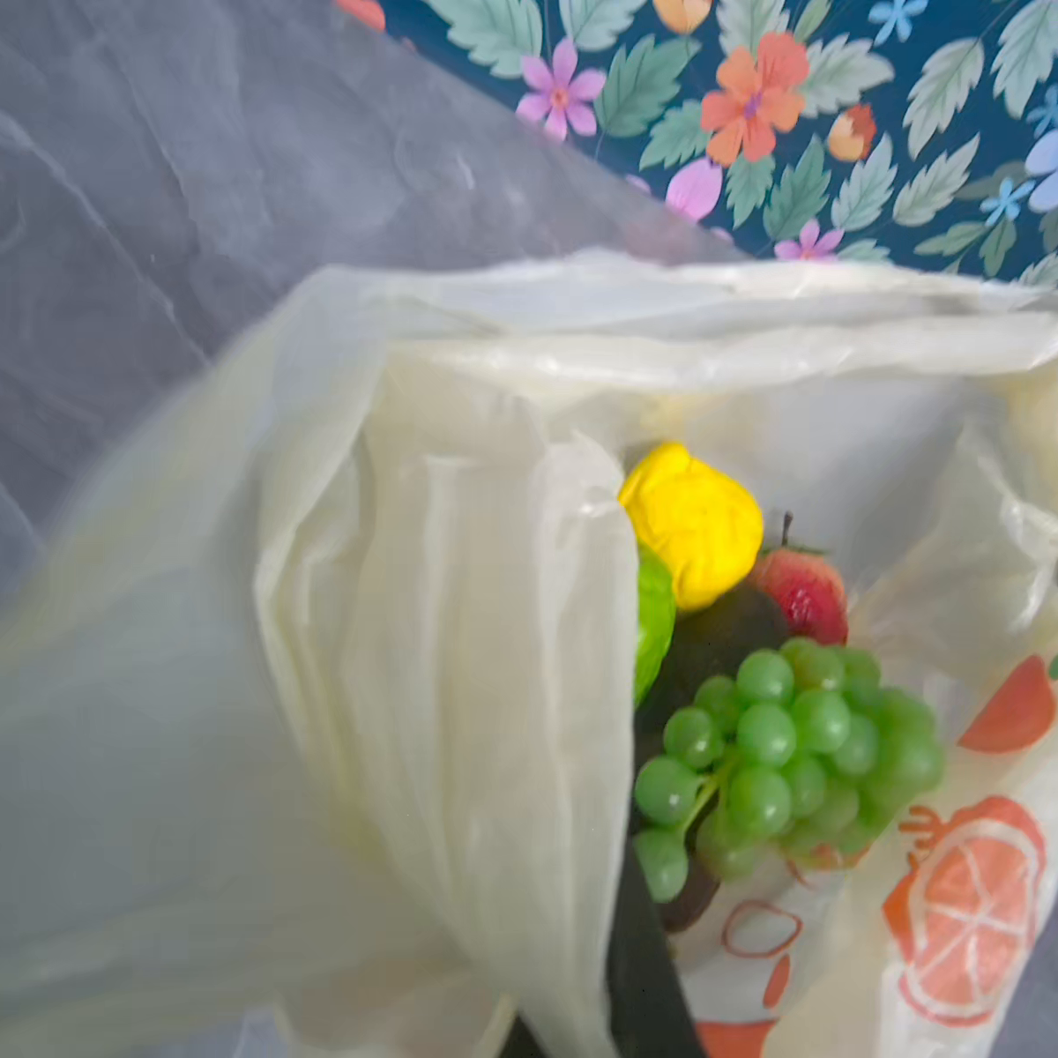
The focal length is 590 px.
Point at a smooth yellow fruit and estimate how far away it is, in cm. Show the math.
Position in the image: (696, 516)
Edges: (656, 449), (734, 585)
Size in pixels = √((734 - 656)² + (585 - 449)²) = 157 px
Actual size ≈ 6.0 cm
Depth = focal length · actual size / size in pixels = 590 · 6.0 / 157 = 22.5 cm
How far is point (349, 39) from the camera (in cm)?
33.6
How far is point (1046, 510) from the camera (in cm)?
23.6
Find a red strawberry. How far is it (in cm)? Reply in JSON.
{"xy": [795, 578], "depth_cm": 25.9}
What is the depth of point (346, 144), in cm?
30.1
